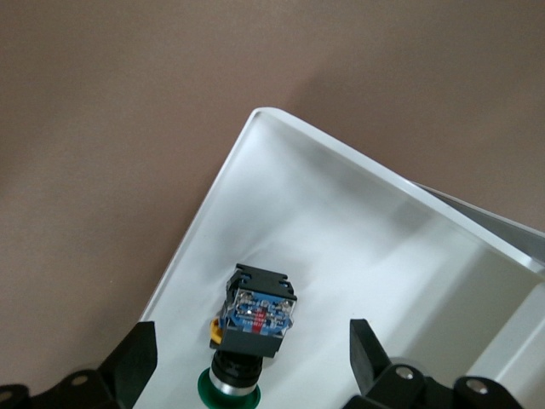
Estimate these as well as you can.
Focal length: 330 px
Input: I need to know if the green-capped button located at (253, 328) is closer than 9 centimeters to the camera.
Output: no
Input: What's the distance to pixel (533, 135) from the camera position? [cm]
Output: 28.5 centimeters
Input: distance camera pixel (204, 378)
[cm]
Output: 21.5 centimeters
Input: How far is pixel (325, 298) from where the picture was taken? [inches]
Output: 9.5 inches
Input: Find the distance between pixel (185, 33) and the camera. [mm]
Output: 222 millimeters
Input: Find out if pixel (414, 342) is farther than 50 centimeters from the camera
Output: no
